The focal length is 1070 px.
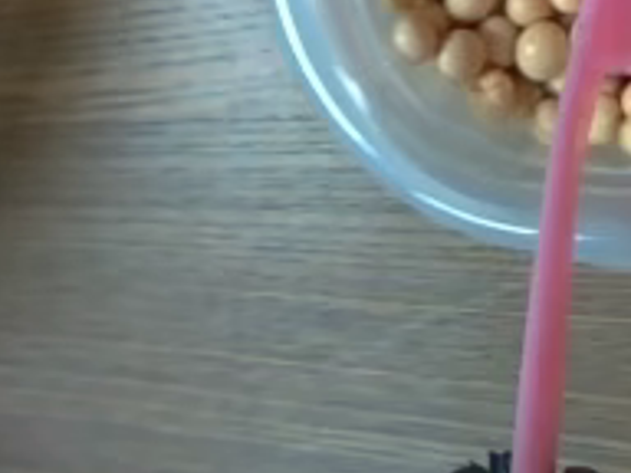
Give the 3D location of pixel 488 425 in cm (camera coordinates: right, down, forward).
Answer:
(3.5, 3.7, 21.1)

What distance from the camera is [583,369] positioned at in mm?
199

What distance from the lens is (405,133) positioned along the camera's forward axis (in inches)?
5.05

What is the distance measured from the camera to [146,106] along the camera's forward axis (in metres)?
0.24

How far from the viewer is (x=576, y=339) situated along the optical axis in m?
0.20

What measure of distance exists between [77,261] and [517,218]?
158 millimetres

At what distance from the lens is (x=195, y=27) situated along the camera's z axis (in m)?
0.23

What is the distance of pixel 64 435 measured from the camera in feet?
0.89

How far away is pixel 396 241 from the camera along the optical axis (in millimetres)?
216

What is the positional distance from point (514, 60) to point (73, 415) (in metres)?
0.17

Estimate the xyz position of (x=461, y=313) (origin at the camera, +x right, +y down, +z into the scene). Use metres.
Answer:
(0.029, 0.015, 0.210)

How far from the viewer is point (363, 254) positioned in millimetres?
220

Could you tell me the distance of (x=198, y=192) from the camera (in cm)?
23.8

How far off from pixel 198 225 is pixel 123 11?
49 mm

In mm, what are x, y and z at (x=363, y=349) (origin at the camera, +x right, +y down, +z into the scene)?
(11, 23, 224)

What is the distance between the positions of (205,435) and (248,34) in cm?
8.9
